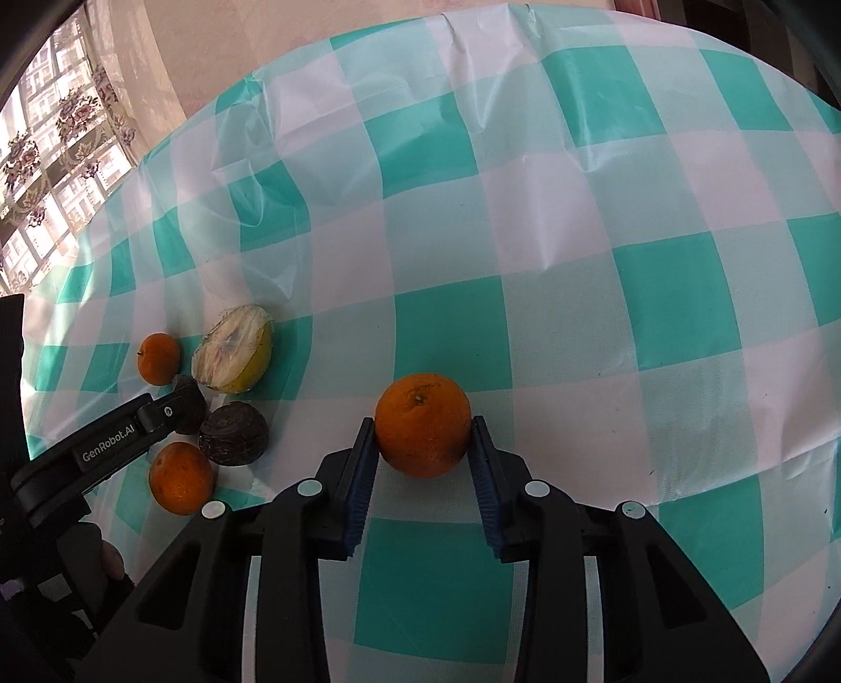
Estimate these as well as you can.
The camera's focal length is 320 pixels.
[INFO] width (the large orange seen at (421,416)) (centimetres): 3.3
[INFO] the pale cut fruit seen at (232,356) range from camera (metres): 0.164
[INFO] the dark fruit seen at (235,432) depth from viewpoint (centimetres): 13.1
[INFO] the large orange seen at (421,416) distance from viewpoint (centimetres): 10.4
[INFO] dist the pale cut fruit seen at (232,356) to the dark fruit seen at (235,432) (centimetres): 5.2
